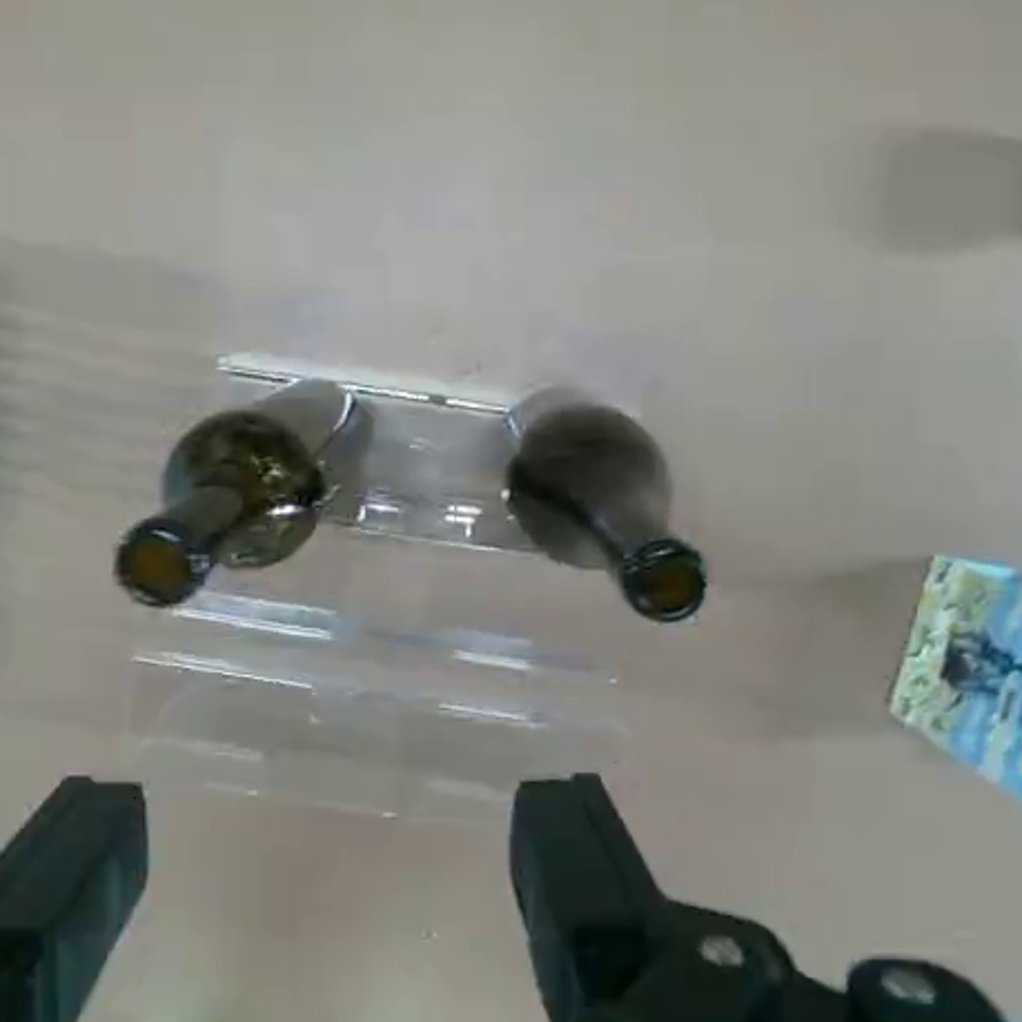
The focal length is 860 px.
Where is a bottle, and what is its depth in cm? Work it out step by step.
Pixel: (252, 479)
Endpoints: (211, 420), (271, 563)
Apparent size = sqrt((271 - 211)**2 + (563 - 420)**2) = 155 px
Real size ~ 6.7 cm
Depth = focal length * real size / apparent size = 860 * 6.7 / 155 = 37.2 cm
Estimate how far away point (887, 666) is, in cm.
61.8
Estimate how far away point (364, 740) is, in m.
0.65
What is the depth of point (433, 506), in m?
0.61
